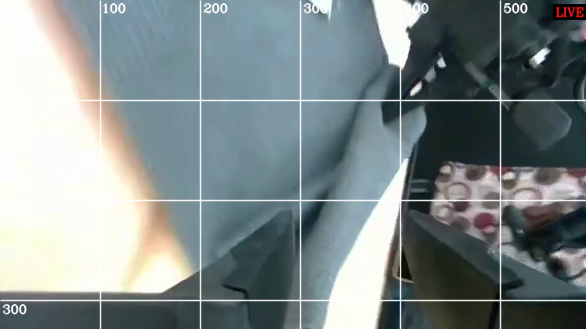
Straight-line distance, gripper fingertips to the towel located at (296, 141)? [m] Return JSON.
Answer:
{"answer_m": 0.108}
